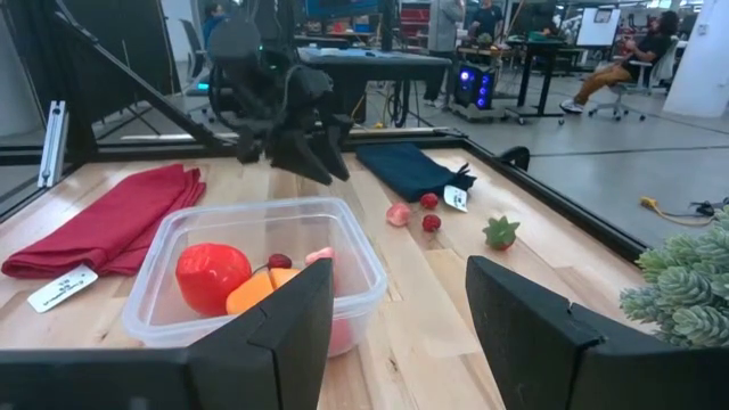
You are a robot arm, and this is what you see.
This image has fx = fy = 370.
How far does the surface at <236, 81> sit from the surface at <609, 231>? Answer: About 49 cm
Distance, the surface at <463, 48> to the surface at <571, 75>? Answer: About 212 cm
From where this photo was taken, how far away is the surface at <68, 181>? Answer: About 57 cm
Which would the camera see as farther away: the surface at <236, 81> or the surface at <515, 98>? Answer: The surface at <515, 98>
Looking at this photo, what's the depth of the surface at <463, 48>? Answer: About 383 cm
